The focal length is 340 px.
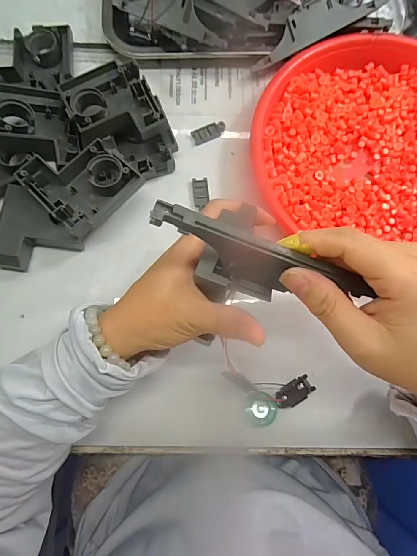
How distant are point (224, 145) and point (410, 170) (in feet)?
0.601

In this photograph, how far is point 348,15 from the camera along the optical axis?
1.082 ft

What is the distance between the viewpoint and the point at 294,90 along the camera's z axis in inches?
13.21

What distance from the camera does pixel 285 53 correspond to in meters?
0.343

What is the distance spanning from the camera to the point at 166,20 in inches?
12.99

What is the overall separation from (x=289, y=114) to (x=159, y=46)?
0.163 m

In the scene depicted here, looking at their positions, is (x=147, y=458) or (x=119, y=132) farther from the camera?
(x=147, y=458)

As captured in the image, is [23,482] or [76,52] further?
[76,52]

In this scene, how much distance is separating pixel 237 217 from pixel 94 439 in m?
0.223

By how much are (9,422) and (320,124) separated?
0.362m

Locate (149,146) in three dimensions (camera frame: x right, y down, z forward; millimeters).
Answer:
(-61, -135, 346)

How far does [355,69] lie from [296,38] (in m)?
0.074

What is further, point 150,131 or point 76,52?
point 76,52

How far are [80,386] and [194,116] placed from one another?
11.17 inches

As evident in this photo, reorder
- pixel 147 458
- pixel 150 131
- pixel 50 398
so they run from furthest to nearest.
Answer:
pixel 147 458 → pixel 150 131 → pixel 50 398

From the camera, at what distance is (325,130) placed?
1.085 feet

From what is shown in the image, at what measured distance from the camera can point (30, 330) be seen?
0.302m

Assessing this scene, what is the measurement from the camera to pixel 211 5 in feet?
1.072

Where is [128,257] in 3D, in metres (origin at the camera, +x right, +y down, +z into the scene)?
(-0.075, -0.019, 0.318)

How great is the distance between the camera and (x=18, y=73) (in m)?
0.346

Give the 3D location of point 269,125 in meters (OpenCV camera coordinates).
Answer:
(0.059, -0.147, 0.325)

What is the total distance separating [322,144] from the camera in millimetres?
329

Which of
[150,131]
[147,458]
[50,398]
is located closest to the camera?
[50,398]
